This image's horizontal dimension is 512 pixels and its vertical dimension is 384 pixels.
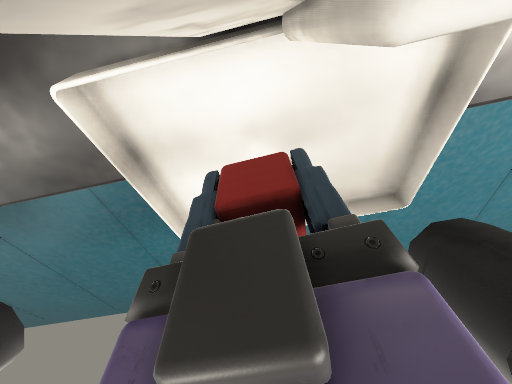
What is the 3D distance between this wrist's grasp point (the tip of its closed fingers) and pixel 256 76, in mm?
91

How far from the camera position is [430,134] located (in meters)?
0.220

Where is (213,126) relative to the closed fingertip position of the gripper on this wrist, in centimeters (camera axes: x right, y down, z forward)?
(-4.6, -5.5, 4.8)

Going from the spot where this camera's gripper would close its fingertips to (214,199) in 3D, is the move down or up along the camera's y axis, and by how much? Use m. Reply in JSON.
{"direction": "down", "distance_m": 0.019}

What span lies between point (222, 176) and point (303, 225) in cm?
6.3

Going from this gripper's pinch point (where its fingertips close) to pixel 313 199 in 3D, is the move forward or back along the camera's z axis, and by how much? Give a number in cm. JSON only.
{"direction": "back", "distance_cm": 5.7}

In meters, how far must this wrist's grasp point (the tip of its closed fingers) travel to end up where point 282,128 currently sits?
0.083

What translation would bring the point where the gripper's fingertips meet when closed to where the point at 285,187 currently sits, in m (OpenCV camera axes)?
(0.015, 0.011, -0.048)

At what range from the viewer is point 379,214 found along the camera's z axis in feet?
5.495

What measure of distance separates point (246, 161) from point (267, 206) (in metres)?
0.046

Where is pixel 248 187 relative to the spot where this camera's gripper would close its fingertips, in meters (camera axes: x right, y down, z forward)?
(-0.006, 0.011, -0.040)

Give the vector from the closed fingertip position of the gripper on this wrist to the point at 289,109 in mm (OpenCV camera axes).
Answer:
(33, -70, 41)

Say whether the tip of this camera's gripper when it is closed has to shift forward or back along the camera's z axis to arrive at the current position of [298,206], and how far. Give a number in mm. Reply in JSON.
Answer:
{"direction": "back", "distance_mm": 44}

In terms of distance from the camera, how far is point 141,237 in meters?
1.687

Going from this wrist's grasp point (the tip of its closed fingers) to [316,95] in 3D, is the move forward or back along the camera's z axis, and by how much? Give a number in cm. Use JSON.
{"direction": "forward", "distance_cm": 3.4}

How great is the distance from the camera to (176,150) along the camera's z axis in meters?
0.222

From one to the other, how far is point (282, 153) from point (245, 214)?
5.4 cm

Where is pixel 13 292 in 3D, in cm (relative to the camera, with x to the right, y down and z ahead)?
(-262.3, 108.7, 211.8)

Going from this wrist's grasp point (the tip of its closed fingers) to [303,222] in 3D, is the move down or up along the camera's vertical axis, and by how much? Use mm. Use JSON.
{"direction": "down", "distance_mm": 33}

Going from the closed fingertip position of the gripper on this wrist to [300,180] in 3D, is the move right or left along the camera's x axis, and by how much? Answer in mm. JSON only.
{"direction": "right", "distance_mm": 25}
